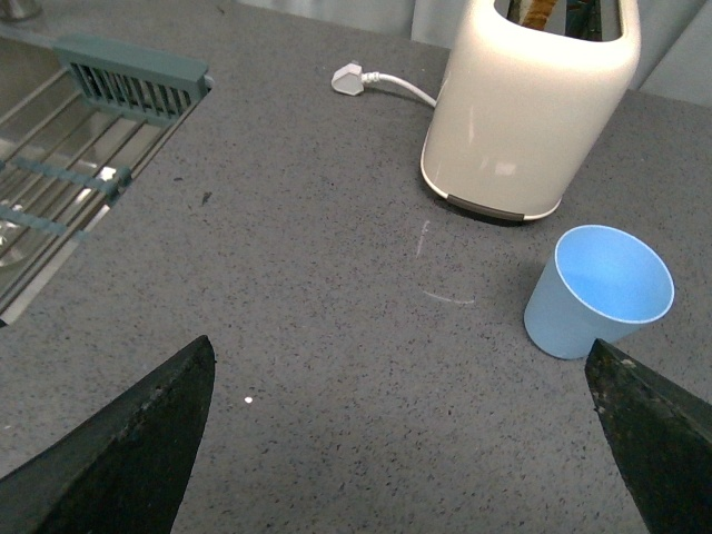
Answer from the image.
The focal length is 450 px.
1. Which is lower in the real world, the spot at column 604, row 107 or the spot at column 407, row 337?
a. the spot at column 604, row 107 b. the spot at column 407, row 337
b
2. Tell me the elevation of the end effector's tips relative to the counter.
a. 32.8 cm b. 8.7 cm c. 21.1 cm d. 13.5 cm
c
